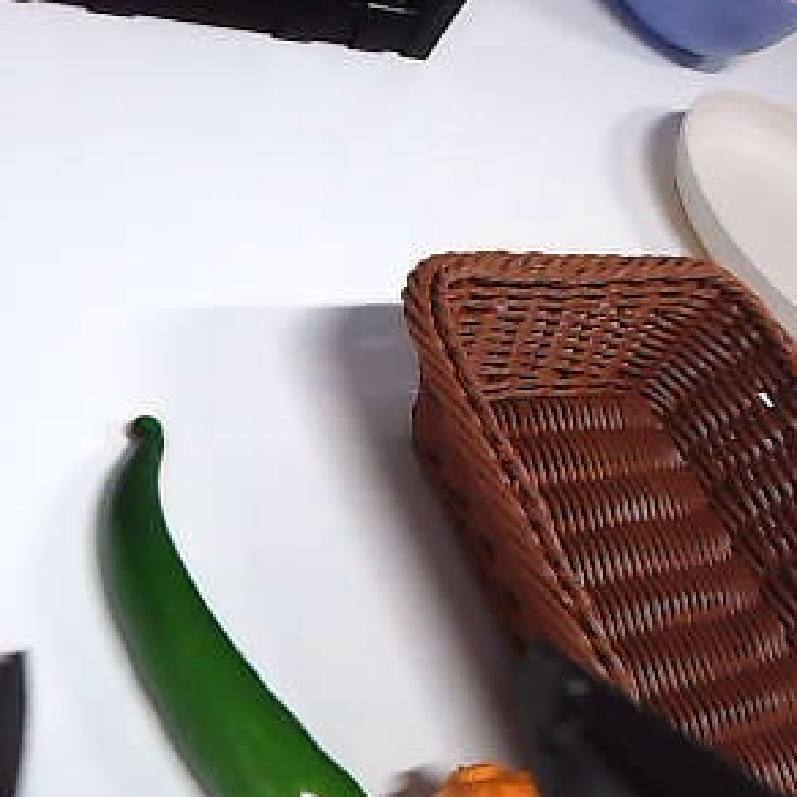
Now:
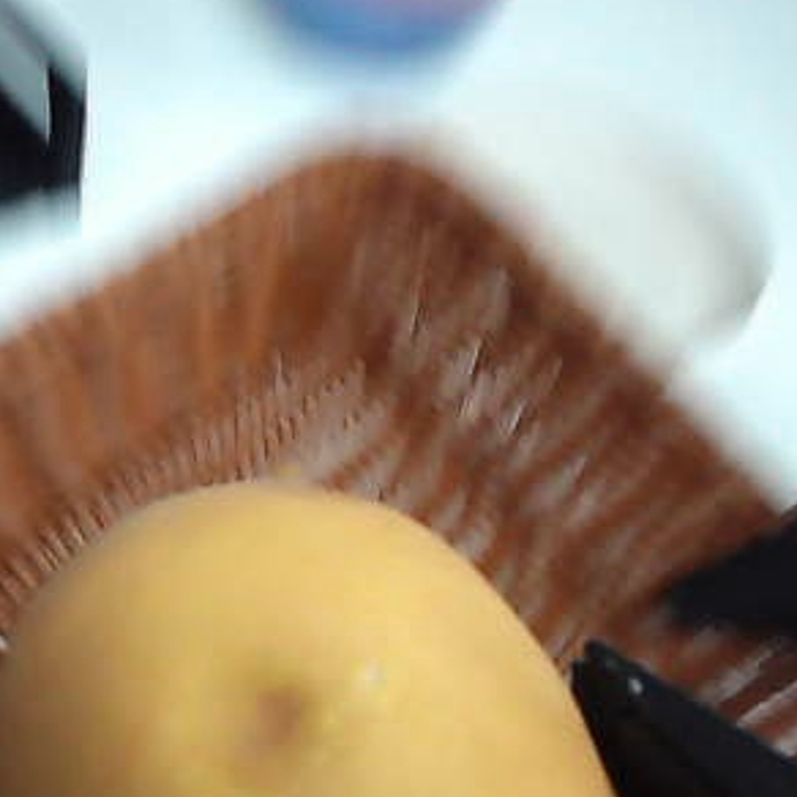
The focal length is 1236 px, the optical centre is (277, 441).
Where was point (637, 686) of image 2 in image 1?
on the gripper
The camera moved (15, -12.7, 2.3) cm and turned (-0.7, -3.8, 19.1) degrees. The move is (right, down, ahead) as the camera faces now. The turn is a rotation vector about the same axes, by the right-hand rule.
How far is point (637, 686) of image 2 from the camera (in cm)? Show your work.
Same point in image 1: it moves with the camera, so can't triangulate
Estimated depth ≈ 11.8 cm
